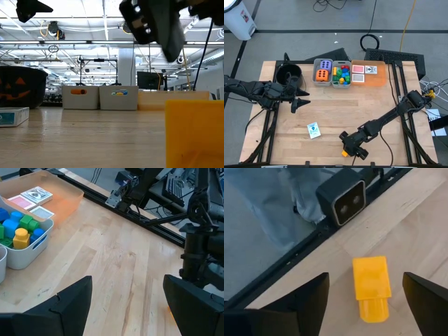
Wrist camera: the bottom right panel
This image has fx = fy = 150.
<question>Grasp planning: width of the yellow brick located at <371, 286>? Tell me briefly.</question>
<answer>The yellow brick located at <371, 286> is roughly 3.1 centimetres across.</answer>
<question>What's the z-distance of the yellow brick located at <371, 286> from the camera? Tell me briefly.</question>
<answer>The depth of the yellow brick located at <371, 286> is 13.3 centimetres.</answer>
